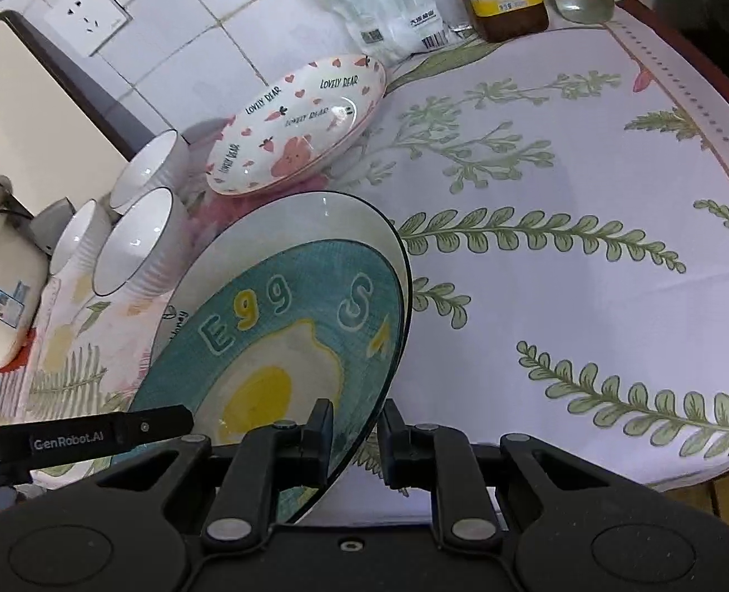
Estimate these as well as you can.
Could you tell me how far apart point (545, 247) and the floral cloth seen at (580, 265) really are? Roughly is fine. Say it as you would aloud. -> twenty-four millimetres
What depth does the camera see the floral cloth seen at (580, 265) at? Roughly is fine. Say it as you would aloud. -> two hundred seven millimetres
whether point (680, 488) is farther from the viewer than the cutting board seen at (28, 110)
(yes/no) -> no
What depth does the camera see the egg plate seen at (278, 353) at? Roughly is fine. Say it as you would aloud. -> two hundred twenty-five millimetres
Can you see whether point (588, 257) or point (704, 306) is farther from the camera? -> point (588, 257)
